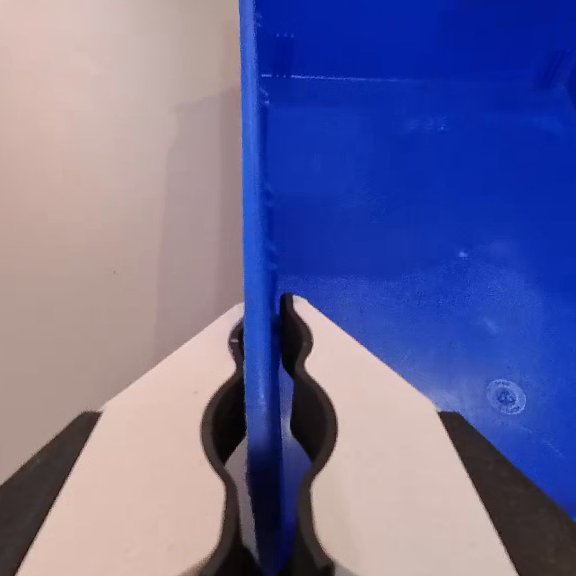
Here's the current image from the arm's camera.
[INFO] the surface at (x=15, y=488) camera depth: 7.6 centimeters
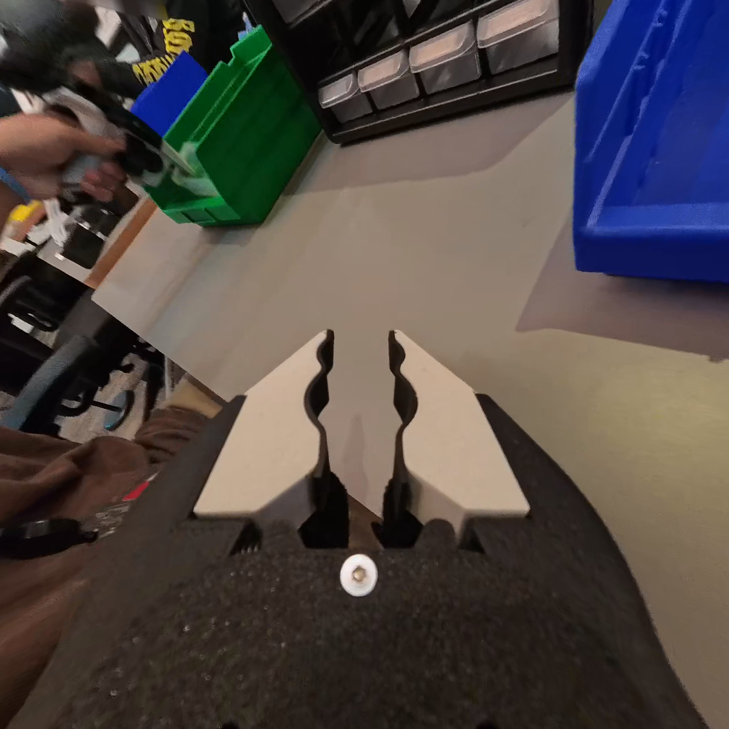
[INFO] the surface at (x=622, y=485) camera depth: 12.7 centimeters
